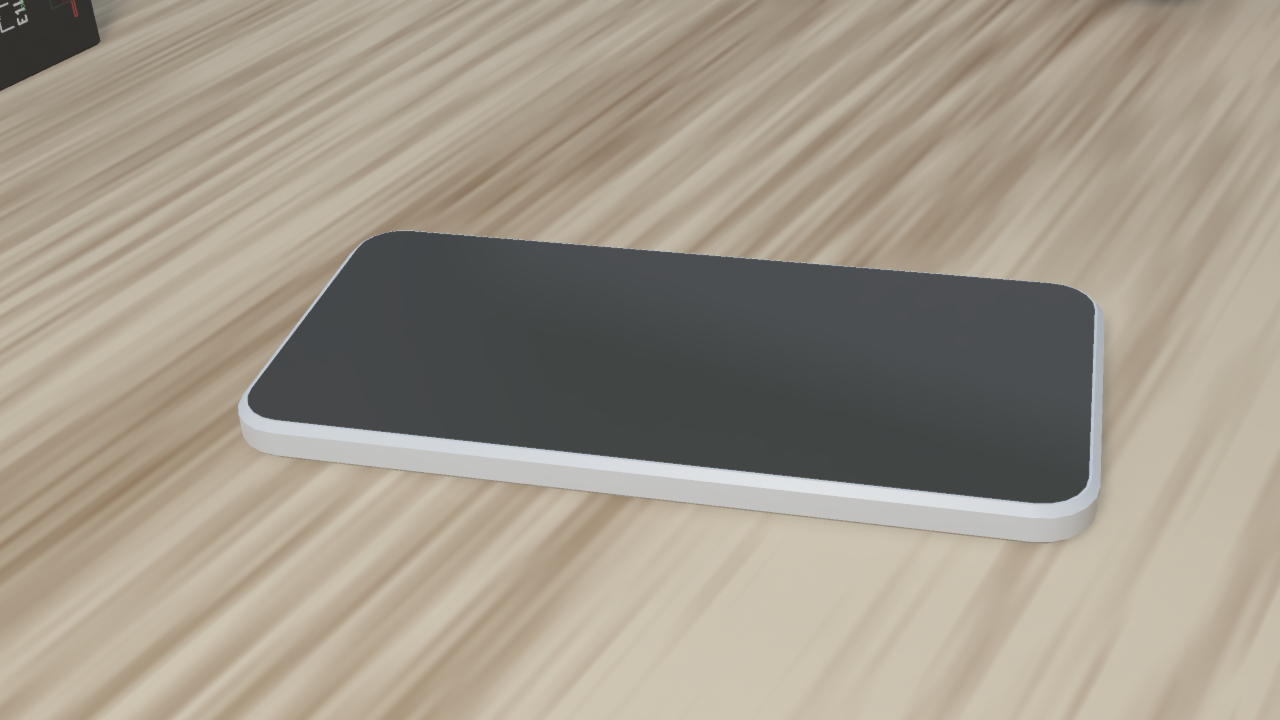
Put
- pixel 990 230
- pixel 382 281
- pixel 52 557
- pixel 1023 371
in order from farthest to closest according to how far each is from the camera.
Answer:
pixel 990 230 → pixel 382 281 → pixel 1023 371 → pixel 52 557

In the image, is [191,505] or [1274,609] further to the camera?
[191,505]

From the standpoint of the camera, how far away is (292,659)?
26.7cm

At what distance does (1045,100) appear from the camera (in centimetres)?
42.6

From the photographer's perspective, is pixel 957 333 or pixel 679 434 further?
pixel 957 333

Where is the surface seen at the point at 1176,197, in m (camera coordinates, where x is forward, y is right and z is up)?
(0.381, 0.121, 0.037)

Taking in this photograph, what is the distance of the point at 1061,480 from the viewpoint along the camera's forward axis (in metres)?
0.28

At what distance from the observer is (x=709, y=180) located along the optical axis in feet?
1.30

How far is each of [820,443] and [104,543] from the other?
12.5 centimetres

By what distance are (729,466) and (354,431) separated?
0.07m

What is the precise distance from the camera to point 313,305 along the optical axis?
342mm

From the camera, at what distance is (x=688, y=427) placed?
30.0cm

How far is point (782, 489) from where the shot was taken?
28.7cm

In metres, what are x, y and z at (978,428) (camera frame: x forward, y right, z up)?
(0.296, 0.059, -0.012)

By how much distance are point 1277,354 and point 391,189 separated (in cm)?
20.0

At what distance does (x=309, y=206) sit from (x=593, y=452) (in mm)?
132

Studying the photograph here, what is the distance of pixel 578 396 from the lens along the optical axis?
310 mm

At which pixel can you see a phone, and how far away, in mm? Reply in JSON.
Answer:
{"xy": [701, 382], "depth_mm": 312}
